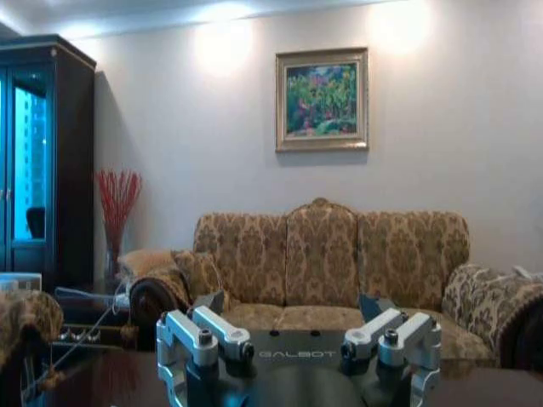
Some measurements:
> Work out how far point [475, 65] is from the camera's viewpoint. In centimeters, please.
216.0 cm
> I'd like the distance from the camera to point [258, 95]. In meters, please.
2.437 m
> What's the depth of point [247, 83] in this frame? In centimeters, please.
245.7 cm
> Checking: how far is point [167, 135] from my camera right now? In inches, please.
100.7 in
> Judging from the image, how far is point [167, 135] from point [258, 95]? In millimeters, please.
890 mm
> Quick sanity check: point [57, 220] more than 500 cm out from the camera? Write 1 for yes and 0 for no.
0
